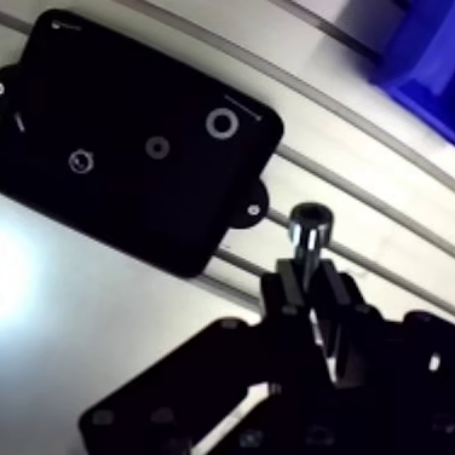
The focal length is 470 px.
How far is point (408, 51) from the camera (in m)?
0.275
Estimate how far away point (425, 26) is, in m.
0.265
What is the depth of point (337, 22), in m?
0.311
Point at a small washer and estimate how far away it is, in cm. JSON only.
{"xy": [220, 113], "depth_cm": 33.2}
